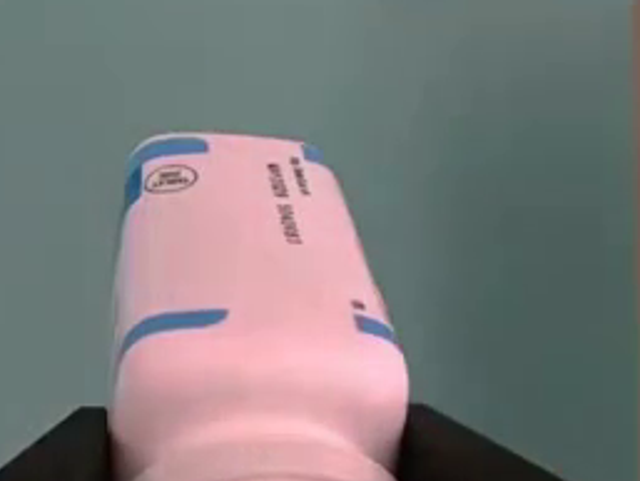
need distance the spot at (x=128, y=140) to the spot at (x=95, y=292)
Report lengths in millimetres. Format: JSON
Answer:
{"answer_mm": 65}
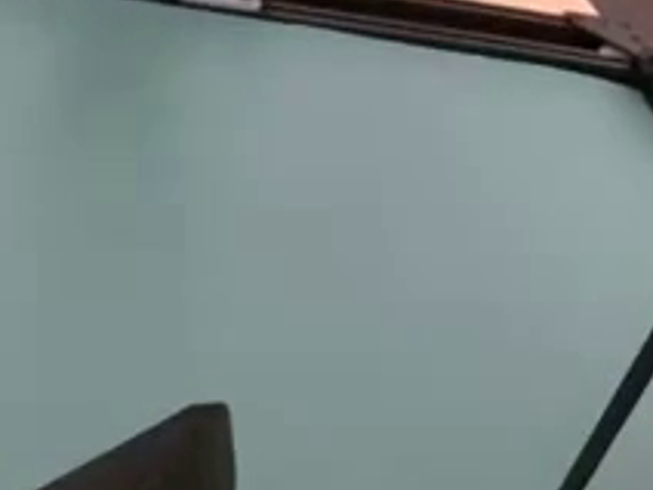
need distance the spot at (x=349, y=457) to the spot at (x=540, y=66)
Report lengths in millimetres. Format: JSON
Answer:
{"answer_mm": 397}
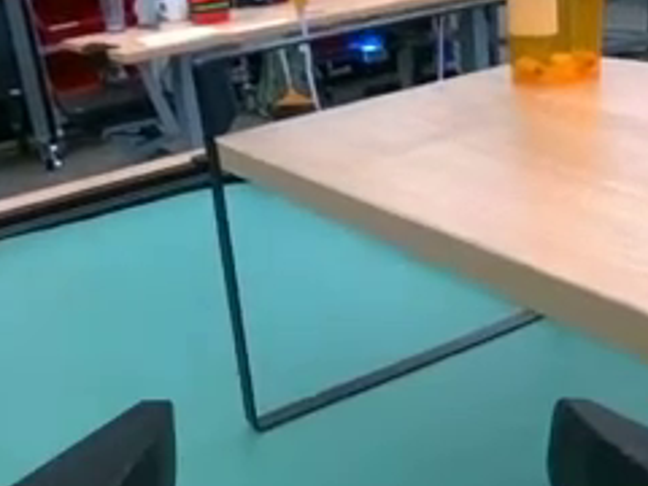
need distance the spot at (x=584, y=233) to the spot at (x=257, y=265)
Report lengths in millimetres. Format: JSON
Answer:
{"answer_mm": 407}
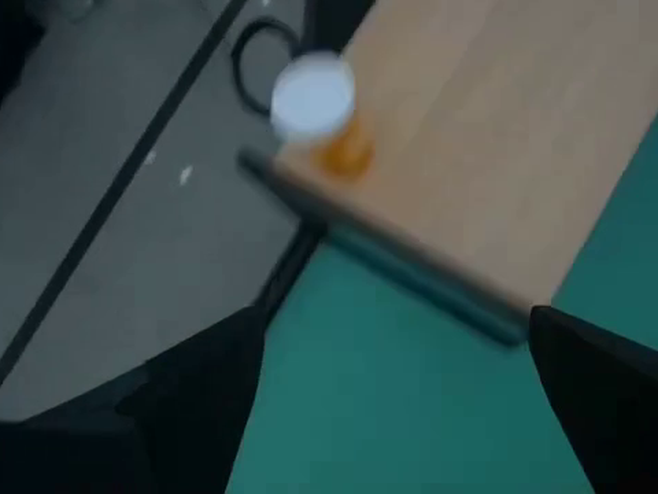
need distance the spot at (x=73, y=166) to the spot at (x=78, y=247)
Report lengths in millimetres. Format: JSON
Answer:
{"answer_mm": 344}
